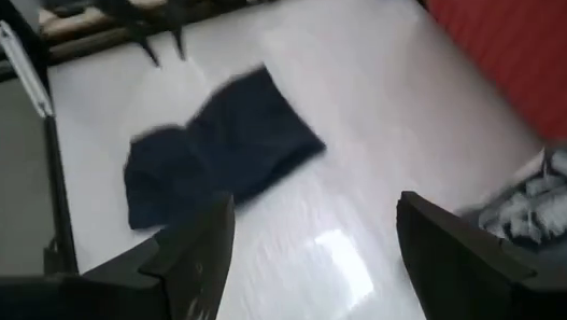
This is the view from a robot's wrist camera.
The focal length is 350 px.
**Question:** Can you tell how far the spot at (450,30) is from the camera, in inches? No need to be exact. Digits only.
**Answer:** 24

**Question:** What is the distance between the camera and the spot at (442,88), in inches? No need to be exact. Digits only.
**Answer:** 24

**Question:** Distance of the spot at (12,216) from the lens, in inches? No need to be exact. Digits only.
**Answer:** 19

**Question:** The spot at (130,194) is less than 10 inches from camera, true? True or false?
**Answer:** false

**Question:** what depth is the spot at (176,160) at
(in inches) No need to be exact. Digits only.
**Answer:** 21

**Question:** What depth does the camera see the spot at (267,75) at, in inches? No need to be exact. Digits only.
**Answer:** 24

